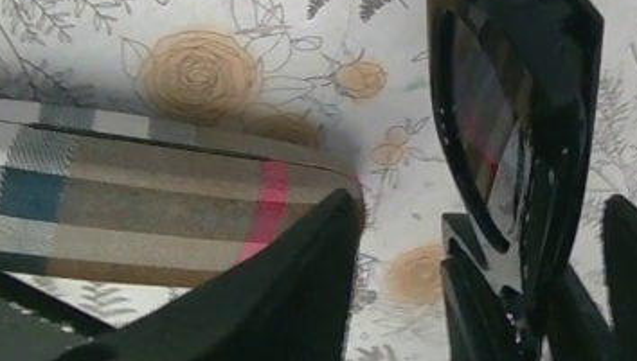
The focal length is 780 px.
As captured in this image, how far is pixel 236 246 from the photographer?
28.9 centimetres

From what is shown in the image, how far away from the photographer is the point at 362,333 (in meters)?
0.39

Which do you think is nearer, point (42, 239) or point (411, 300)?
point (42, 239)

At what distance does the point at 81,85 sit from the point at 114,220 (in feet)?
0.16

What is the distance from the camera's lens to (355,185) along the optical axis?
0.30 meters

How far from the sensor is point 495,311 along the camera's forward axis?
0.593ft

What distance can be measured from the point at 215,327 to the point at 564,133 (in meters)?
0.05

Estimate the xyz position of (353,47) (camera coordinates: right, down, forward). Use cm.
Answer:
(1.3, -4.9, 28.6)

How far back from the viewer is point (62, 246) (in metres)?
0.28

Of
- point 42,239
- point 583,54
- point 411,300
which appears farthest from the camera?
point 411,300

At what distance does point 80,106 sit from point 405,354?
0.20 metres

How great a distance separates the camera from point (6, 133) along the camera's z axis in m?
0.26

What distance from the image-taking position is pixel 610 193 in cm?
35.0

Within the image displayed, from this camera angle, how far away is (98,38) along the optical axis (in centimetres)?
27.4

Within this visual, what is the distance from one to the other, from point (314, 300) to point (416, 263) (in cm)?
25.9

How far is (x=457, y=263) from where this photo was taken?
0.19m

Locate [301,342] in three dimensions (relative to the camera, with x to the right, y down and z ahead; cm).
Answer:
(-0.2, 2.0, 10.2)

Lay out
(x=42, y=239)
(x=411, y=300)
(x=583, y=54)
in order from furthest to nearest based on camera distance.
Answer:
(x=411, y=300) → (x=42, y=239) → (x=583, y=54)

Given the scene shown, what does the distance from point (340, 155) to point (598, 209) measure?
13.2 cm

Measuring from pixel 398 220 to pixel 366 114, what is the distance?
60 millimetres

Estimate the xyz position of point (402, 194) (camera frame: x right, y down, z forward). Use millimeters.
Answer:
(37, 6, 335)
